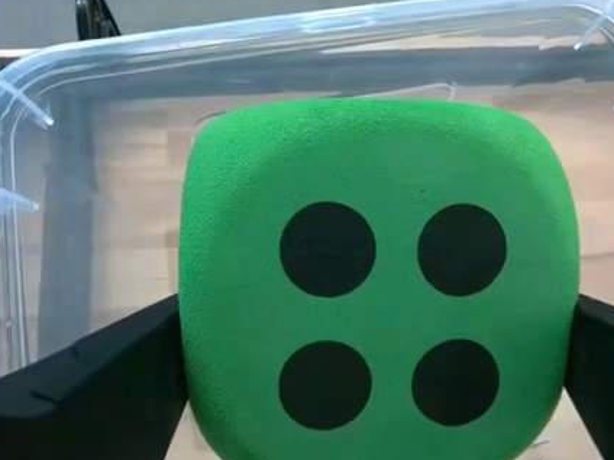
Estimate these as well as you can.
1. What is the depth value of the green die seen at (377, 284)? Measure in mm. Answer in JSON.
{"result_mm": 82}
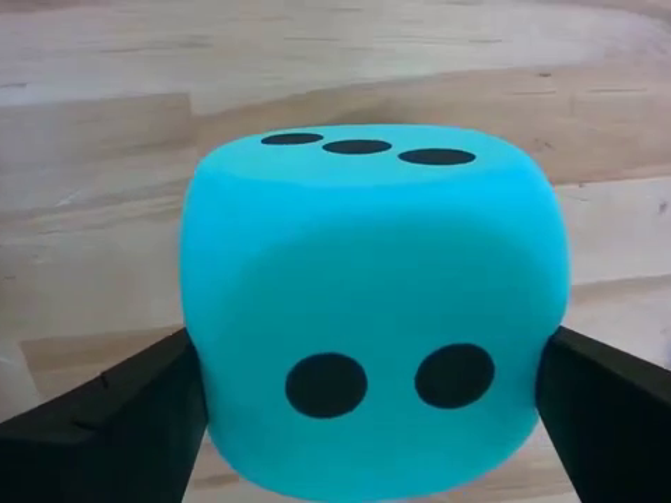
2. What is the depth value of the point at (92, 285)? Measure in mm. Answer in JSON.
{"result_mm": 169}
